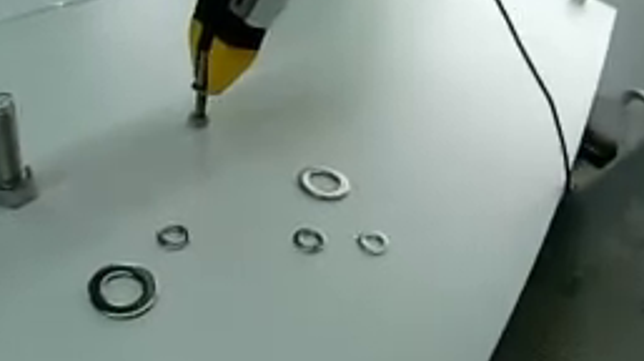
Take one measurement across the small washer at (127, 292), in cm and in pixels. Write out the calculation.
Real size ≈ 3.4 cm
Edge pixels: (88, 292), (154, 292)
Size in pixels = 154 - 88 = 66 px
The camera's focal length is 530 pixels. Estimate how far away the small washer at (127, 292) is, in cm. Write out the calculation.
Depth = focal length * real size / size in pixels = 530 * 3.4 / 66 = 27.3 cm
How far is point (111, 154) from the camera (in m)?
0.352
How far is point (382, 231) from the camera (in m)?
0.330
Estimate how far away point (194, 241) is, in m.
0.299
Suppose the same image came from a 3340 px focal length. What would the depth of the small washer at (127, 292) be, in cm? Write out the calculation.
Depth = focal length * real size / size in pixels = 3340 * 3.4 / 66 = 172.1 cm
